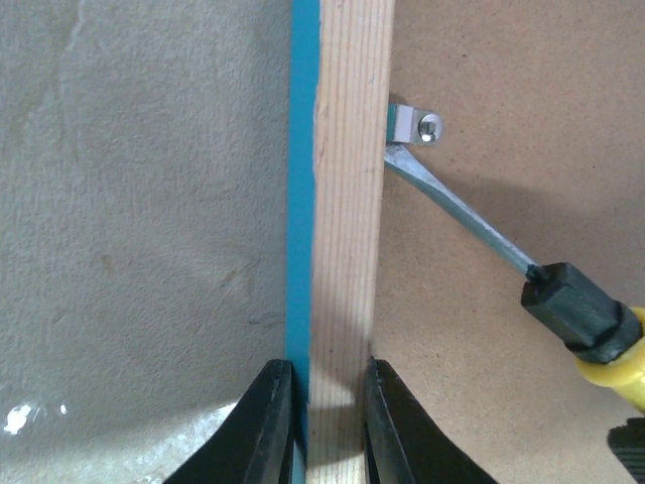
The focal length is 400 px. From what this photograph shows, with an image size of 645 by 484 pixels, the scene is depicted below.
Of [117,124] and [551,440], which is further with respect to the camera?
[551,440]

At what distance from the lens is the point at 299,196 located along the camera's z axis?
0.263 feet

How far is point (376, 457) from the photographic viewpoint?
0.079 meters

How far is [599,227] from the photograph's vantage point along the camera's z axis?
0.122 metres

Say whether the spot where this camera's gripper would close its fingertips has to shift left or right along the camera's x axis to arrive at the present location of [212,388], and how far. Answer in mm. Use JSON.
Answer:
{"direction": "left", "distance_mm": 28}

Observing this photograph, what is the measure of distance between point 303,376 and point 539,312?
0.051 metres

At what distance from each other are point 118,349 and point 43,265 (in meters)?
0.023

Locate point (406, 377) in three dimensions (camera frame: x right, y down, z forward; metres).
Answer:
(0.023, 0.037, 0.109)

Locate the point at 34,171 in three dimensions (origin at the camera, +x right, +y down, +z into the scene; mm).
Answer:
(-55, -14, 74)

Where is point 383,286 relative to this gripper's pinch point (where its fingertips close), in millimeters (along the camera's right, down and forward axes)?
(14, -22, 8)

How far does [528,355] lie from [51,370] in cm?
13.0

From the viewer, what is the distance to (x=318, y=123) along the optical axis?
71 mm

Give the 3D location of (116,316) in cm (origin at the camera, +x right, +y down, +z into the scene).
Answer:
(-4.5, 1.6, 8.4)

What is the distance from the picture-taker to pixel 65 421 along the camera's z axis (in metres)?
0.085

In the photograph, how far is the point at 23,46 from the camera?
70 mm

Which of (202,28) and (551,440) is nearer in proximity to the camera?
(202,28)

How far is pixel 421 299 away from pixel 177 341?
0.063 m

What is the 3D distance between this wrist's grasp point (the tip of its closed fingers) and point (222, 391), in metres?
0.026

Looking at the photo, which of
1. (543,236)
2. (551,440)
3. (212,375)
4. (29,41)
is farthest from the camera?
(551,440)

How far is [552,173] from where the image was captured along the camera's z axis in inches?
4.44

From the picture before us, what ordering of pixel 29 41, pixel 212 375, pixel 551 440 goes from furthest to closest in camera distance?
pixel 551 440
pixel 212 375
pixel 29 41

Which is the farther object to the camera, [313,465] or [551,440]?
[551,440]

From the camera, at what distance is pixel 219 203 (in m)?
0.087

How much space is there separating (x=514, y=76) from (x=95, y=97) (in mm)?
99

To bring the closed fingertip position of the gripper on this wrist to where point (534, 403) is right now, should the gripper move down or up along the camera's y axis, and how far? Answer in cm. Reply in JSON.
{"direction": "down", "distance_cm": 2.0}

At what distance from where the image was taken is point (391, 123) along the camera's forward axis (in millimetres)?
86
